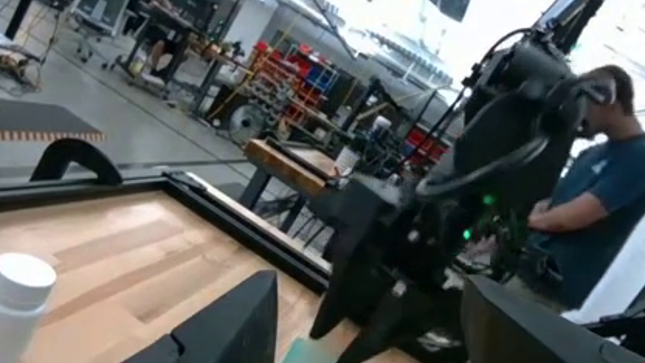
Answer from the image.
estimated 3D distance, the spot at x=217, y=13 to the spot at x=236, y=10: 0.2 meters
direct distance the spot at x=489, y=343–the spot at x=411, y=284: 0.3 meters
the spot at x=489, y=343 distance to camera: 0.1 meters
